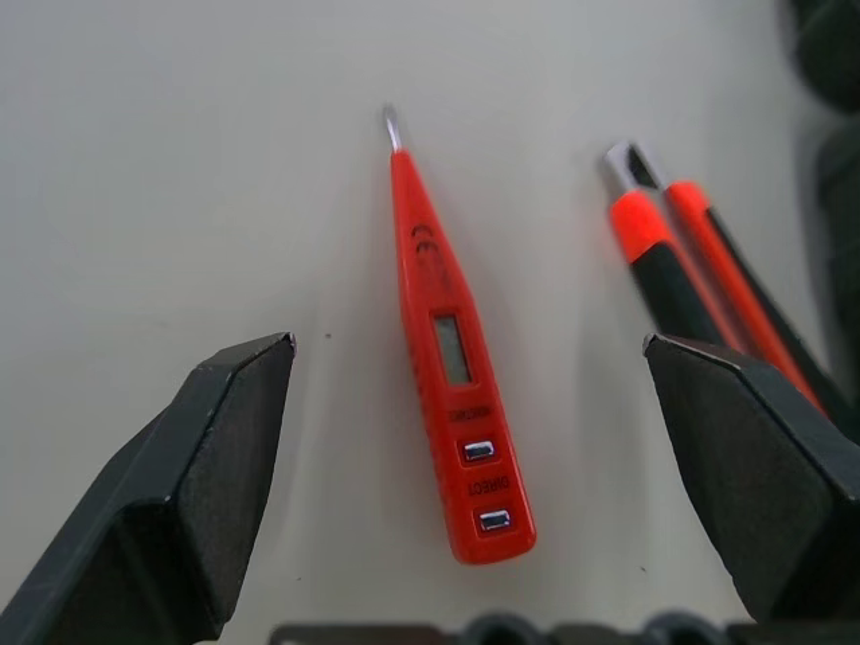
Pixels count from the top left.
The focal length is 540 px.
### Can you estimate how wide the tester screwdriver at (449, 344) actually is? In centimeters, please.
2

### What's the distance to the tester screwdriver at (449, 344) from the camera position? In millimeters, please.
123

